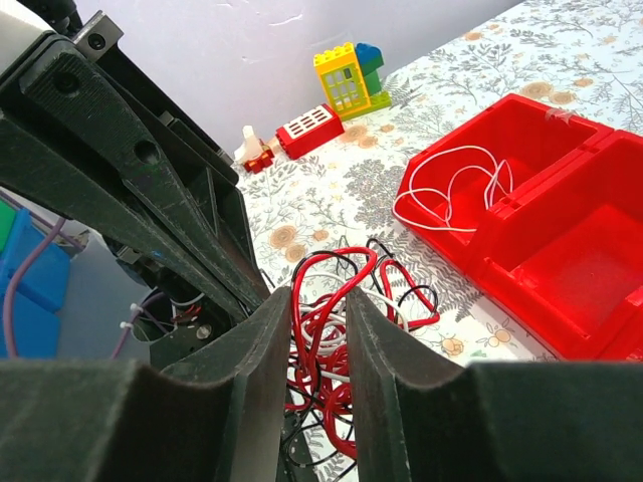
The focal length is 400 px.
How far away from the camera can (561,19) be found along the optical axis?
63.5cm

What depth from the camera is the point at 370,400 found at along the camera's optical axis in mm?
76

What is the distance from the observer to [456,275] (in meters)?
0.400

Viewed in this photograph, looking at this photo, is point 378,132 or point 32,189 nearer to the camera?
point 32,189

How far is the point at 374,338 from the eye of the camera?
0.092 meters

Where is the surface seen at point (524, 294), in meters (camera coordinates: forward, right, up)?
(0.316, 0.164, -0.040)

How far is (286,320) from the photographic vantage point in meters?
0.123

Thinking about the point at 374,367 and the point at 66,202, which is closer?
the point at 374,367

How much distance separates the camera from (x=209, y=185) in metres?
0.184

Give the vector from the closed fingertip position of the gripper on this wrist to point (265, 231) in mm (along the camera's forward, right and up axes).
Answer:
(403, -77, 39)

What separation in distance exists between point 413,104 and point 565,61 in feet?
0.718

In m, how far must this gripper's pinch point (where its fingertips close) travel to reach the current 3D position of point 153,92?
0.118

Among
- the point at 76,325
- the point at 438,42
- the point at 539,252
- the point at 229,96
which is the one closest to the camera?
the point at 539,252

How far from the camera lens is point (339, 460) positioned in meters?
0.327

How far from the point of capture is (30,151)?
0.452ft

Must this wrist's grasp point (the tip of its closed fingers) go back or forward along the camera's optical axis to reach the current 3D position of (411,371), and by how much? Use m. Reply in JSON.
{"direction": "back", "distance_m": 0.077}

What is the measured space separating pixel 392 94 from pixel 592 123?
36.6 centimetres

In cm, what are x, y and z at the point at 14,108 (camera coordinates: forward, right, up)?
(13.8, -10.8, 4.8)

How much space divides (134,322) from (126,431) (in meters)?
0.551

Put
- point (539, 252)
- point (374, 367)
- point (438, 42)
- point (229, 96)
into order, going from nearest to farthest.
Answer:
point (374, 367)
point (539, 252)
point (229, 96)
point (438, 42)

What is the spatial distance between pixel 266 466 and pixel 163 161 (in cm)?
11.5

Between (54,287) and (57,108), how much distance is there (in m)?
0.587

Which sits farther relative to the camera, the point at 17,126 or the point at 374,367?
the point at 17,126

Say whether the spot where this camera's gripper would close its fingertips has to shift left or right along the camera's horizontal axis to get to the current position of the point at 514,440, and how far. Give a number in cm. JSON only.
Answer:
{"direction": "right", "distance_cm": 1.6}

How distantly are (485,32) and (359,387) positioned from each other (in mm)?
781

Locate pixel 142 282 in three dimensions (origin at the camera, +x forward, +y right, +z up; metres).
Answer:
(0.443, -0.203, -0.042)

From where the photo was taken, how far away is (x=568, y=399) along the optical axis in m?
0.032
